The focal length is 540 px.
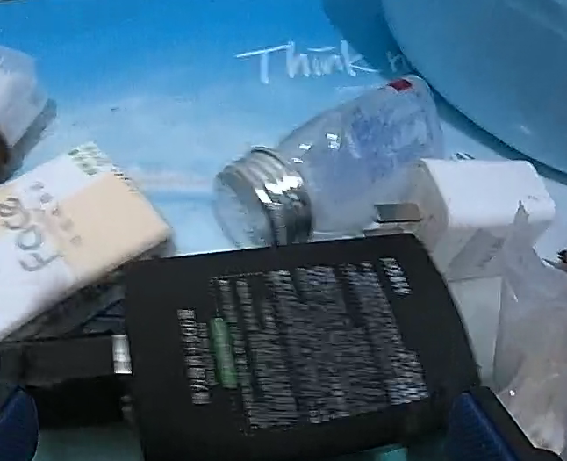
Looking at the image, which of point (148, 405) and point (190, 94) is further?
point (190, 94)

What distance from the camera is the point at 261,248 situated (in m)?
0.15

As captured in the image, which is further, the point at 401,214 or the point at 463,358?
the point at 401,214

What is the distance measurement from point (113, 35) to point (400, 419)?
20.6 centimetres

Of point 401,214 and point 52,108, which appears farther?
point 52,108

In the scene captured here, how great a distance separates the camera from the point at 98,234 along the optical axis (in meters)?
0.14

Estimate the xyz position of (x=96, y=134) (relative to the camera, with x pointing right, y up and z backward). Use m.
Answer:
(-0.070, 0.036, -0.192)

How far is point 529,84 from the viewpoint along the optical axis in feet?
0.62

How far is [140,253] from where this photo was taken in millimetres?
140

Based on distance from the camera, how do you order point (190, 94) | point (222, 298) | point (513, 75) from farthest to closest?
point (190, 94)
point (513, 75)
point (222, 298)

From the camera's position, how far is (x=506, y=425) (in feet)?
0.30

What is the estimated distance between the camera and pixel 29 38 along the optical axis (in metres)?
0.22

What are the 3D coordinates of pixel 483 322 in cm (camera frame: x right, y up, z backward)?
(5.4, -2.5, -13.8)

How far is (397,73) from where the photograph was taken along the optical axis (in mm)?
250

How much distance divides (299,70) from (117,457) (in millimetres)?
179

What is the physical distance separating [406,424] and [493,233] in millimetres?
60

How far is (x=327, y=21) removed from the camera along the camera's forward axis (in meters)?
0.27

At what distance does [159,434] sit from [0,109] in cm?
11.8

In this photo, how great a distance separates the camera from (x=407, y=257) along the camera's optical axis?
0.15 meters

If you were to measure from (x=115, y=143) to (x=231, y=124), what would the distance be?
0.150 feet

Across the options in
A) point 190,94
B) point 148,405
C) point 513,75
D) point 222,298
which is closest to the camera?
point 148,405

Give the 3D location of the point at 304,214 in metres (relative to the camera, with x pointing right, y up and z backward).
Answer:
(0.006, 0.004, -0.153)

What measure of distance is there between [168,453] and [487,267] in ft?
0.33
